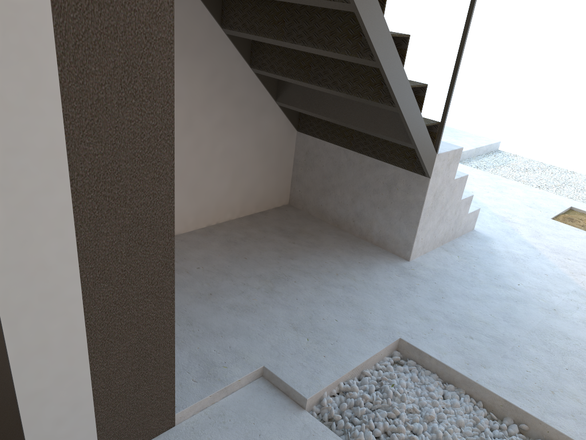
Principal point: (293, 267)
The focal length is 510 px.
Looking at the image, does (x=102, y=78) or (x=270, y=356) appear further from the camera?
(x=270, y=356)

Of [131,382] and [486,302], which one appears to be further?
[486,302]

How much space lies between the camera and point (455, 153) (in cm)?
319

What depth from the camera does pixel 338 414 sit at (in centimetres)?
221

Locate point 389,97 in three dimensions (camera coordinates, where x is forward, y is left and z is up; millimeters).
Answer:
(2544, -488, 859)

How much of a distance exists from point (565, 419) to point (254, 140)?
247 cm

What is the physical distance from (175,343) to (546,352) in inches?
74.0

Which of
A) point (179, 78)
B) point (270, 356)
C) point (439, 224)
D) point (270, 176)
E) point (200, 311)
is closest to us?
point (270, 356)

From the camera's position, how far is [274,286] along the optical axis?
9.52 ft

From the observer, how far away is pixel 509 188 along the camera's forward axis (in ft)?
16.5

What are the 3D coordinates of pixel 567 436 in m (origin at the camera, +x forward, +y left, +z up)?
(2.11, -1.15, -0.70)

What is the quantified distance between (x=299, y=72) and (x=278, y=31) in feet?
1.07

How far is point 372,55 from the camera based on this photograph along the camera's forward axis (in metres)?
2.28

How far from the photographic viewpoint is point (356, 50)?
2329 millimetres

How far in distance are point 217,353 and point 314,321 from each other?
57 centimetres

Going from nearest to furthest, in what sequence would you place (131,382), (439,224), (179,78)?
(131,382) → (179,78) → (439,224)

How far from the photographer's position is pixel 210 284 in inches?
112

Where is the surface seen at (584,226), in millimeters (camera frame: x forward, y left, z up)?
(4296, -2479, 355)

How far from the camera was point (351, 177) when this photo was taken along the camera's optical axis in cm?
351

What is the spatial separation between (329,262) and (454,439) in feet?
4.70

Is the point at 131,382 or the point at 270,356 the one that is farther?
the point at 270,356

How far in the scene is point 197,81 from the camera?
2.96 m

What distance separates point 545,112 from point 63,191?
15.6 m
